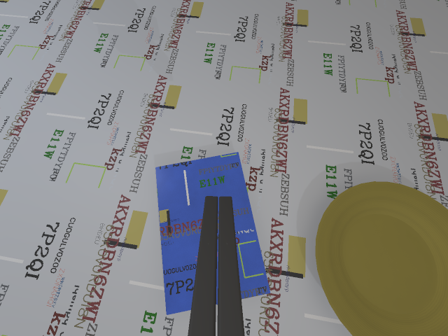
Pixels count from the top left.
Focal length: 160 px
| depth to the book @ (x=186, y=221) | 21.1 cm |
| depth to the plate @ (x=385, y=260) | 20.2 cm |
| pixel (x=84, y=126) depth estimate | 26.8 cm |
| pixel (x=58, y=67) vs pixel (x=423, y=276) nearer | pixel (x=423, y=276) |
